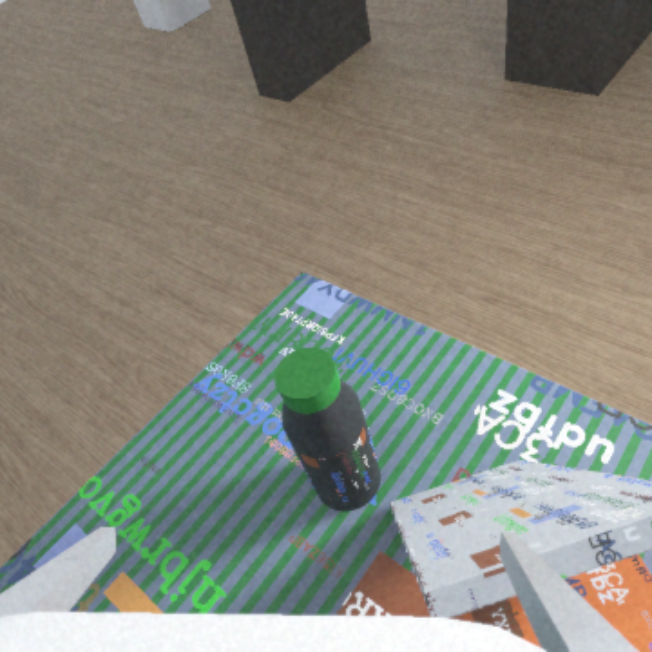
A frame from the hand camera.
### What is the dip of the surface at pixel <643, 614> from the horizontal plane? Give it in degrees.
0

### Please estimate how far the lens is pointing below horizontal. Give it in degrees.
48

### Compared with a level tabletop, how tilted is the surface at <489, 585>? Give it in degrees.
31

